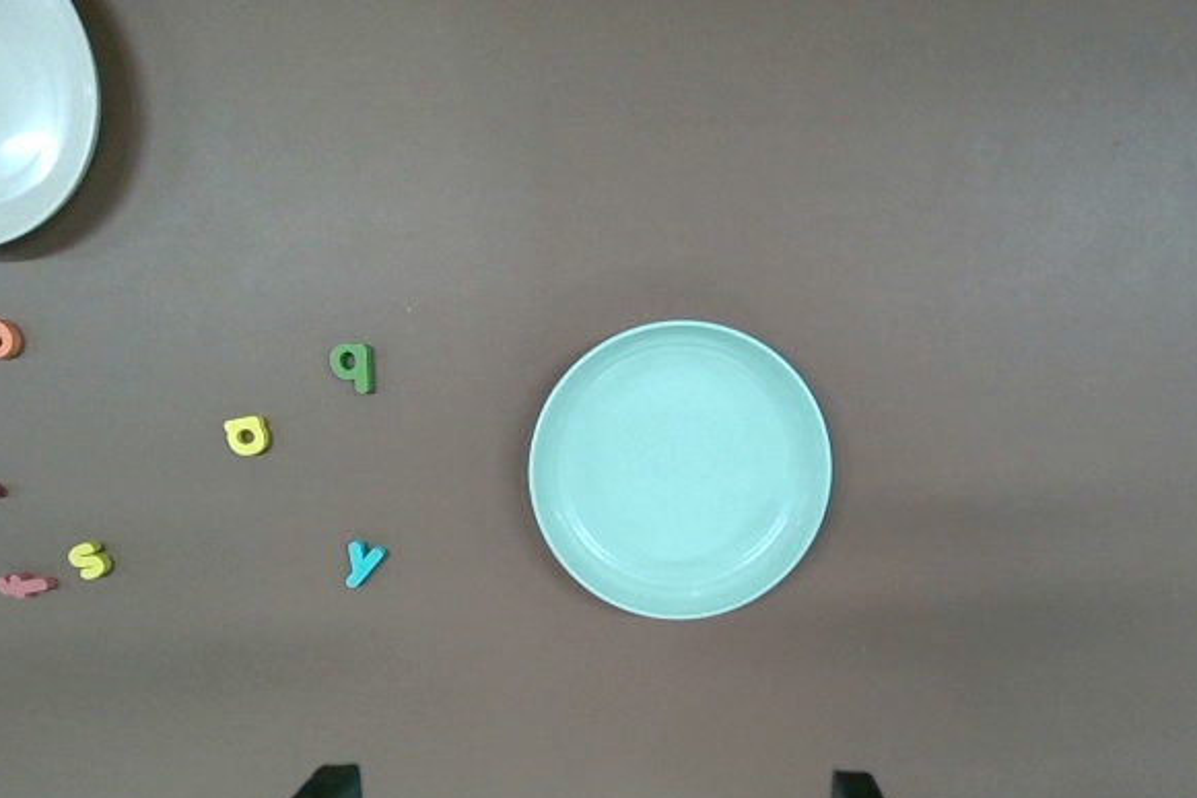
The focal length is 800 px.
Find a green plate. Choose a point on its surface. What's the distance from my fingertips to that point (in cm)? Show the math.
Where the fingertips would meet: at (603, 788), depth ≈ 16.4 cm
Green plate: at (680, 469), depth ≈ 54.5 cm
Ahead = object depth − fingertip depth = 54.5 − 16.4 = 38.1 cm
Right of the fingertips ≈ 2.8 cm
Down from the fingertips ≈ -7.9 cm
Straight-line distance = √(ahead² + right² + down²) = √(38.1² + 2.8² + (-7.9)²) = 39.0 cm
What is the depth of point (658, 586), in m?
0.555
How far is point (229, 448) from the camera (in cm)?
53.8
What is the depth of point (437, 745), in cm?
58.7
